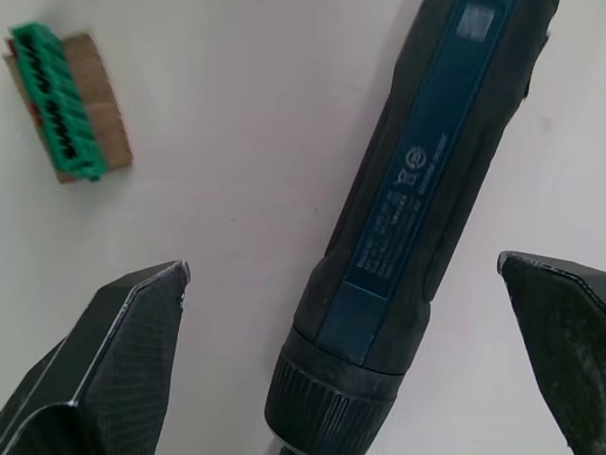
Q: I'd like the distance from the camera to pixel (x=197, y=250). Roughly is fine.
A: 15 centimetres.
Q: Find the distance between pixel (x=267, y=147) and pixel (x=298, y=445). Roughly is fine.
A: Straight line: 9 centimetres.
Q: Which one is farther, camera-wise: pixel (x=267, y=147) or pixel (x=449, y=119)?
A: The farther one is pixel (x=267, y=147).
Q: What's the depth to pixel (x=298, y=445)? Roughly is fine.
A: I'd say 12 centimetres.
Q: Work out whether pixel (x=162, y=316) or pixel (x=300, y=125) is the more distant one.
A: The farther one is pixel (x=300, y=125).
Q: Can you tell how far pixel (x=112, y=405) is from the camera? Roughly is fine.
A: The depth is 7 centimetres.
